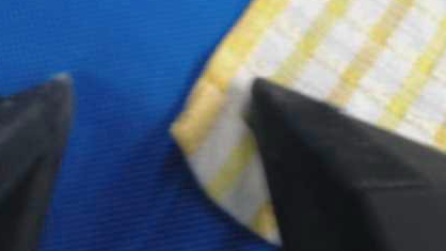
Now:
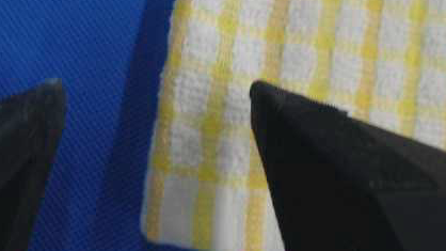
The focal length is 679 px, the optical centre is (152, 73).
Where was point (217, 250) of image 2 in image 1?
out of view
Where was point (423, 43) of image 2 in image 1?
out of view
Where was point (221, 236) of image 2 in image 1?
out of view
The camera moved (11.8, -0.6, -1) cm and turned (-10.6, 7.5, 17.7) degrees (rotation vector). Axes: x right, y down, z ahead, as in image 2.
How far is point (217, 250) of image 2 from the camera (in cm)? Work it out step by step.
Same point in image 1: out of view, so can't triangulate
Depth by eye: about 16.8 cm
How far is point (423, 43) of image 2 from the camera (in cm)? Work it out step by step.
Same point in image 1: out of view, so can't triangulate
Depth by eye: about 18.7 cm
